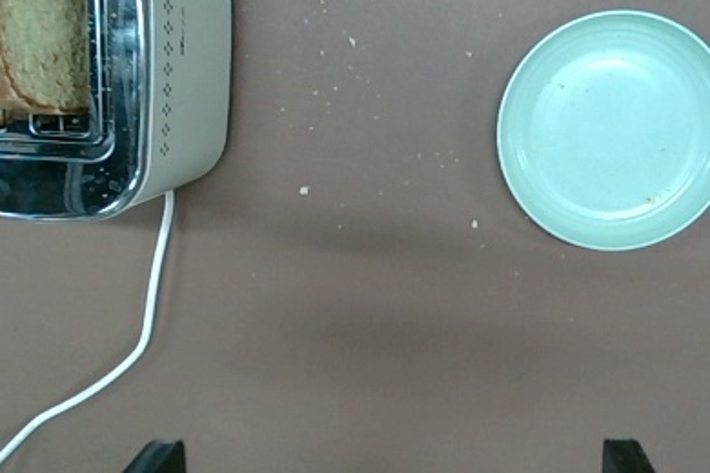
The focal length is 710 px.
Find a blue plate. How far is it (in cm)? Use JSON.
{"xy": [619, 108], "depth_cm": 59.0}
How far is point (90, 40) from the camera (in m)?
0.418
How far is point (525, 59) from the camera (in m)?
0.572
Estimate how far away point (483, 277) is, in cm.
62.5
